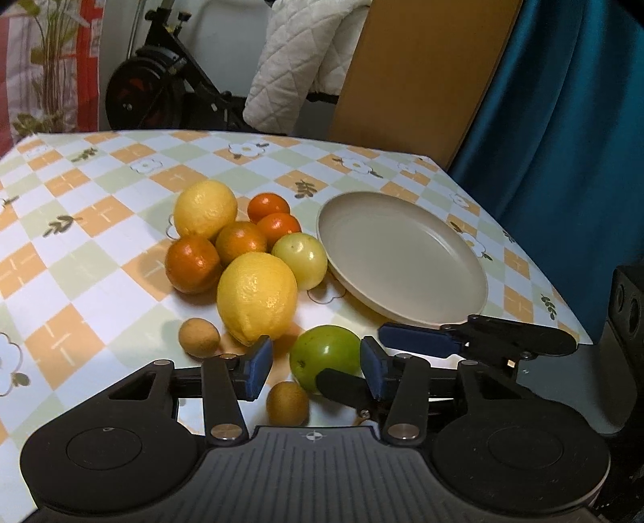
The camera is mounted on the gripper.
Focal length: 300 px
| camera range gap the spot at pixel (400,34) over the small brown fruit seen at (287,402) | 32.2 cm. |
| the green fruit seen at (325,355) or the pale fruit seen at (300,262) nearer camera | The green fruit. |
| deeper object, the white quilt seen at (305,60) vs the empty beige plate seen at (403,257) | The white quilt. |
| distance camera to the spot at pixel (269,81) | 70.8 cm. |
| farther of the spot at pixel (331,243) and the spot at pixel (255,419) | The spot at pixel (331,243). |
| the spot at pixel (164,77) depth (from camera) | 87.4 cm. |
| estimated 3D distance, the small brown fruit seen at (287,402) to the pale fruit seen at (300,262) | 10.7 cm. |
